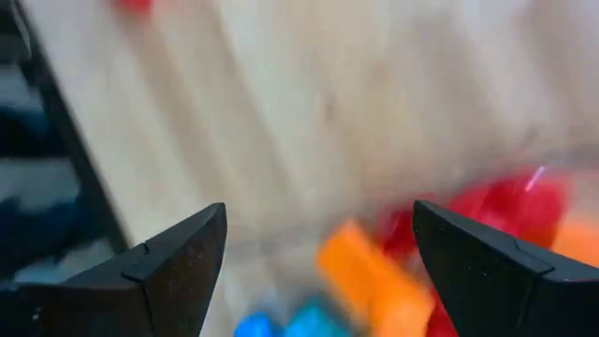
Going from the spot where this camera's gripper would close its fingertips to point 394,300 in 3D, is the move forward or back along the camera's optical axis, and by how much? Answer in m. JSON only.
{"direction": "forward", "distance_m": 0.045}

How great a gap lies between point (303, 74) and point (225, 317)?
18.7 cm

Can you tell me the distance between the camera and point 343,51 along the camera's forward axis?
193 millimetres

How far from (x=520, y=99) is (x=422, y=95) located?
55 millimetres

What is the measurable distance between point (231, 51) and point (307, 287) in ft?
0.565

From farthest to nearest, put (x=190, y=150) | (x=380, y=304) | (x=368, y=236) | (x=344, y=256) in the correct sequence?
(x=190, y=150) > (x=368, y=236) > (x=344, y=256) > (x=380, y=304)

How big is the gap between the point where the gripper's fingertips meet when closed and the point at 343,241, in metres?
0.076

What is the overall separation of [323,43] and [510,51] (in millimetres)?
110

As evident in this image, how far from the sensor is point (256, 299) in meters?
0.224

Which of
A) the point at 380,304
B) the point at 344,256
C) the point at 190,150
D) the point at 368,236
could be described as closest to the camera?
the point at 380,304

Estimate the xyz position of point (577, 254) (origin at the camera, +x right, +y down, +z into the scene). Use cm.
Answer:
(13.5, 4.2, 14.6)

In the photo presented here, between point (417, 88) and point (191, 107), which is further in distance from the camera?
point (191, 107)

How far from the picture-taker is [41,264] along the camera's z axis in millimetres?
258

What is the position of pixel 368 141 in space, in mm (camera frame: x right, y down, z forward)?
(45, -16, 197)

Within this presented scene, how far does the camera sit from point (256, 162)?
0.696 feet

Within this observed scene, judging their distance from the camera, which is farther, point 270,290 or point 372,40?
point 270,290

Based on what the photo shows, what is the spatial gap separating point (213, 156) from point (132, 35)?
0.106 m

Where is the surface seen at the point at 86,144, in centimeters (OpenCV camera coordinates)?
(-16.5, -1.7, 23.6)

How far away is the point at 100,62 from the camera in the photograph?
0.225 metres

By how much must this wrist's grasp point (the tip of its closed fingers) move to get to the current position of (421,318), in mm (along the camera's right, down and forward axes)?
(49, 55, 38)

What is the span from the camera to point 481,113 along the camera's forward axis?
0.599ft

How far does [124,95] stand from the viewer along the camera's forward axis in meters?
0.225

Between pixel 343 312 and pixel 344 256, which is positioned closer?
pixel 344 256

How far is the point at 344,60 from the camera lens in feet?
0.635

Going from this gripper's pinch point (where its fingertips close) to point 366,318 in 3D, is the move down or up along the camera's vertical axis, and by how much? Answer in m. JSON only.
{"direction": "down", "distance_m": 0.062}

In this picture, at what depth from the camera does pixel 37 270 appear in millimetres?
259

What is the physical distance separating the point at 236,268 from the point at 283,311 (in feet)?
0.152
